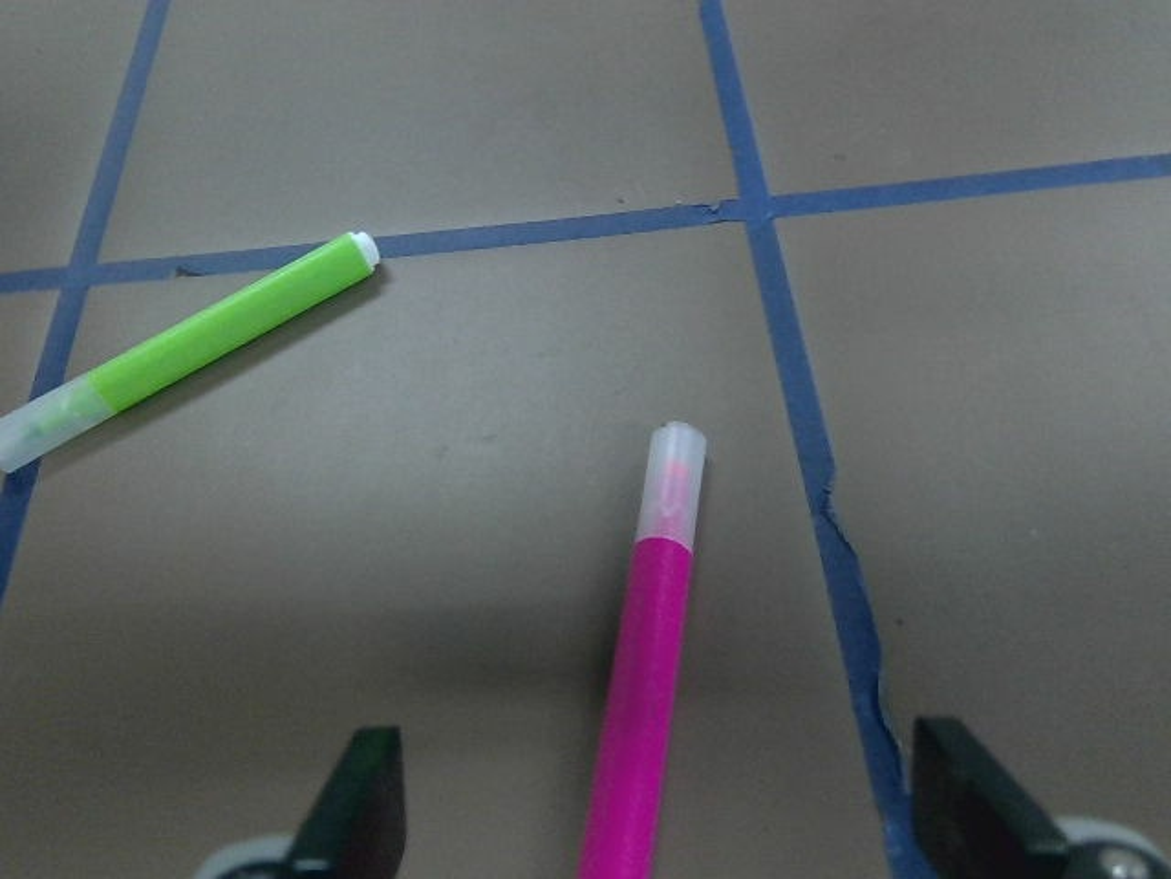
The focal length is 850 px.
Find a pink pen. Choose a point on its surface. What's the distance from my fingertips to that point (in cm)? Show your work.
Where the fingertips would meet: at (651, 746), depth ≈ 16.0 cm
Pink pen: at (635, 727), depth ≈ 20.0 cm
Ahead = object depth - fingertip depth = 20.0 - 16.0 = 4.0 cm
Right of the fingertips ≈ -0.1 cm
Down from the fingertips ≈ 1.0 cm
Distance = √(ahead² + right² + down²) = √(4.0² + (-0.1)² + 1.0²) = 4.1 cm
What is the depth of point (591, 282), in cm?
28.2
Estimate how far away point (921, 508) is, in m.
0.234
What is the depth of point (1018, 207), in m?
0.283
